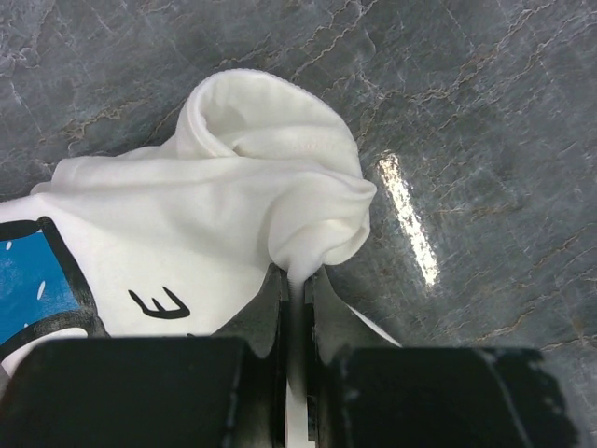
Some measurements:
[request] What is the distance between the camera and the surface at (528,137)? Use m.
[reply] That's 0.203 m.
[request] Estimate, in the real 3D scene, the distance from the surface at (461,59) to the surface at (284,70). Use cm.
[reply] About 9.5 cm, straight-line.
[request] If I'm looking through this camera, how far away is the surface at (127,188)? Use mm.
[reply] Estimated at 166 mm.
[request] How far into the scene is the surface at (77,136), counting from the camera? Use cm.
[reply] Somewhere near 20.2 cm.
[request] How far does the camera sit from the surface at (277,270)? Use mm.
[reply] Close to 132 mm.
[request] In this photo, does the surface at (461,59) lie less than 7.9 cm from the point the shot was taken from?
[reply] No.
